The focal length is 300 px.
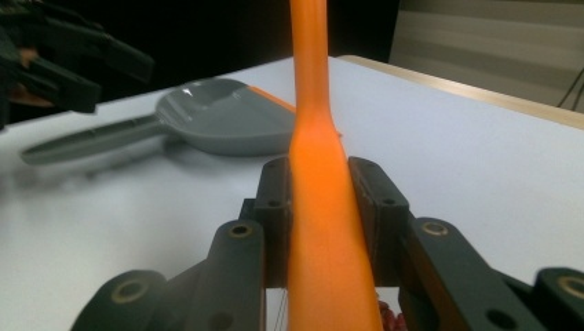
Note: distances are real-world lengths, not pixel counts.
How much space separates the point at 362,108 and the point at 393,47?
1.358 m

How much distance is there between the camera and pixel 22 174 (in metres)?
0.271

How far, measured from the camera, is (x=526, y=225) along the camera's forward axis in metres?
0.196

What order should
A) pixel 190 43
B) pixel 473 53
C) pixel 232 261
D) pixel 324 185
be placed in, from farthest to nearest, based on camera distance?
pixel 473 53 → pixel 190 43 → pixel 324 185 → pixel 232 261

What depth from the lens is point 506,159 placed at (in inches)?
10.18

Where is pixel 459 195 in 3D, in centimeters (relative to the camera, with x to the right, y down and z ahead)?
(12.5, 2.3, 22.3)

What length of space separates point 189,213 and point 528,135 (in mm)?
318

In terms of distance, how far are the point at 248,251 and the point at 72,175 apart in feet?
0.907

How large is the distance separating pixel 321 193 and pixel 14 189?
29.7cm

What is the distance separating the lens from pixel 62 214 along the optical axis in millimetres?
225

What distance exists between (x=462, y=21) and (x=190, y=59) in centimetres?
115.1

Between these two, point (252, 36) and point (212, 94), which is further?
point (252, 36)

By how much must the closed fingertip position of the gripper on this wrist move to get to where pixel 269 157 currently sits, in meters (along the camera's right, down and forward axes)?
(-0.029, -0.013, 0.164)

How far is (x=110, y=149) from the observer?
0.250 metres

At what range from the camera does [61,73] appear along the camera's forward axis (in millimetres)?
181

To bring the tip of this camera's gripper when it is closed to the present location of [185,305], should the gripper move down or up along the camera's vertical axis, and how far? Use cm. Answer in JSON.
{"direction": "down", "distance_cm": 2.2}

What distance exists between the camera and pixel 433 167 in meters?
0.253

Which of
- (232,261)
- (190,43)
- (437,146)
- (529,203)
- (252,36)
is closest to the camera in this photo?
(232,261)

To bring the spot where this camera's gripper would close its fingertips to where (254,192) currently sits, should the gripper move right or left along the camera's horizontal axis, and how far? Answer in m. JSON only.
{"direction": "left", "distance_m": 0.038}

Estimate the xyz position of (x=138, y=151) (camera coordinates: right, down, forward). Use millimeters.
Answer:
(-152, -14, 296)

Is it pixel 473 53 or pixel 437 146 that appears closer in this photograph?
pixel 437 146

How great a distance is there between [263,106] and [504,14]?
4.115ft

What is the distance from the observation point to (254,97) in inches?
15.10

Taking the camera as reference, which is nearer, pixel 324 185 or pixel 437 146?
pixel 324 185

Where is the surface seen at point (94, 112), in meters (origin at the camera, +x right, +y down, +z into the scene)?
(-0.129, -0.034, 0.194)

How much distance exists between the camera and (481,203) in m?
0.214

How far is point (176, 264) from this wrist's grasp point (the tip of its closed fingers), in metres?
0.119
